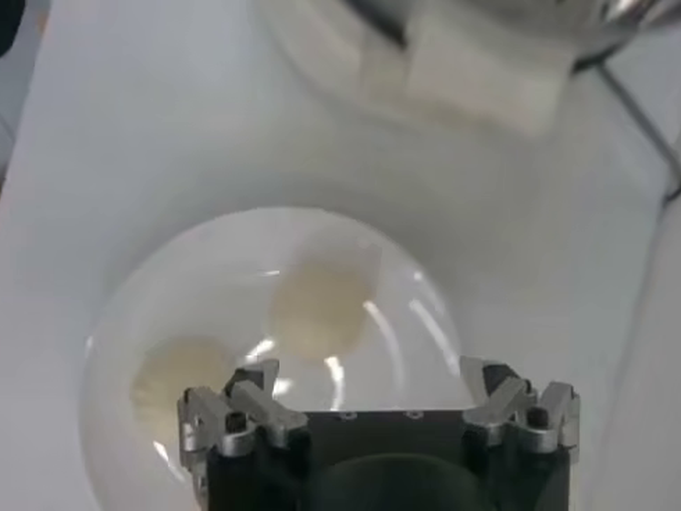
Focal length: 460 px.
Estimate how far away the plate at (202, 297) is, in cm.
36.3
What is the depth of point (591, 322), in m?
0.47
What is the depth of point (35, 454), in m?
0.35
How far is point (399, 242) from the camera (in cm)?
41.3
